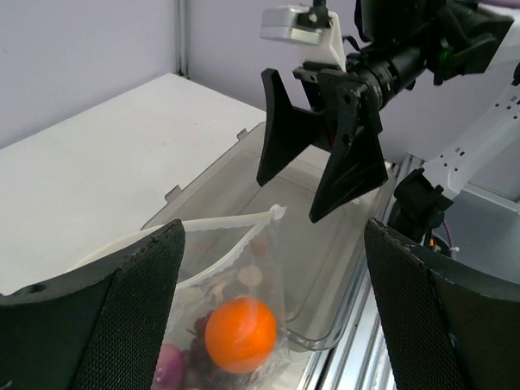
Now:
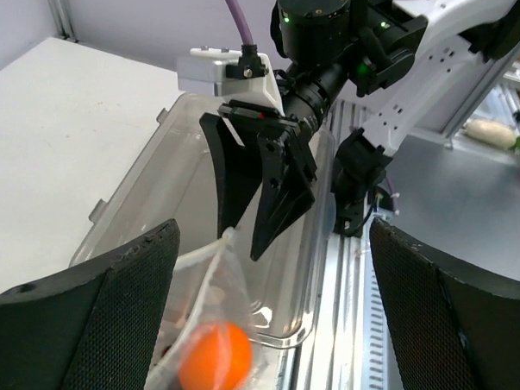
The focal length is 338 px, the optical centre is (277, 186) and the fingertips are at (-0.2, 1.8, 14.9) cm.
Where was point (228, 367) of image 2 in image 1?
[251, 332]
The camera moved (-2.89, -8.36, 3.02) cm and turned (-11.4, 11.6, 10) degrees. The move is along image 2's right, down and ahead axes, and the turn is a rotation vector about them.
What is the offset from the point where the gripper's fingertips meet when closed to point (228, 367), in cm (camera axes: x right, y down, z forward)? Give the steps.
In image 1: (251, 332)
Lens distortion: small
Without the rotation = (251, 332) rotated by (11.4, -11.6, -10) degrees = (204, 269)
Shift in y = 269 − 367 = -98 px
Pixels from centre = 269 − 186 = 83 px
Depth = (focal length × move down − pixels from centre × move ahead) / shift = (338 × (-8.36) − 83 × 3.02) / (-98) = (-2825.68 − 250.66) / (-98) = -3076.34 / (-98) = 31.4 cm
Right of the camera = (x − centre x) × depth / focal length = (228 − 277) × 31.4 / 338 = -4.6 cm
Down from the camera = (y − centre y) × depth / focal length = (367 − 186) × 31.4 / 338 = 16.8 cm
Offset = (right, down, depth) − fingertips = (-4.6, 16.8, 31.4) − (-0.2, 1.8, 14.9) = (-4.4, 15.0, 16.5) cm
Is that point where the fingertips would close? no
